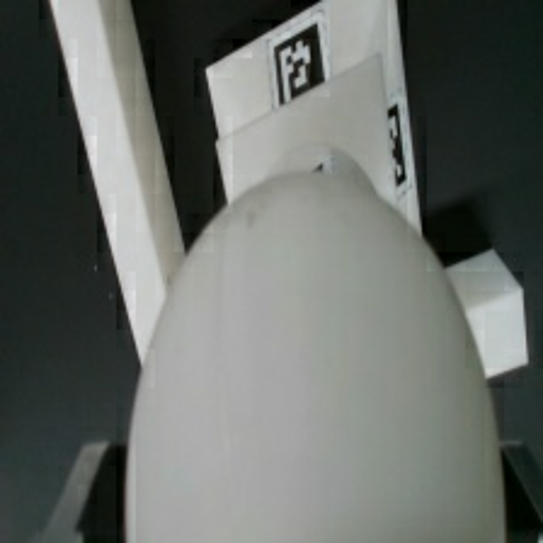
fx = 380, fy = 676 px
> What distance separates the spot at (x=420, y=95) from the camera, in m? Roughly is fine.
Roughly 0.18 meters.
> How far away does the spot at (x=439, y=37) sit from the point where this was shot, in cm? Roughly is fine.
Roughly 17 centimeters.
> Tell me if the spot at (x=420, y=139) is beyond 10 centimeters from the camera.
Yes.
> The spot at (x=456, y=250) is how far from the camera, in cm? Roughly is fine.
Roughly 19 centimeters.
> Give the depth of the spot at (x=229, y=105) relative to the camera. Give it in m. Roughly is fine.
Roughly 0.18 meters.
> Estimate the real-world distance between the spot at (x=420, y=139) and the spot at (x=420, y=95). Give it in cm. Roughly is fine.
Roughly 1 centimeter.
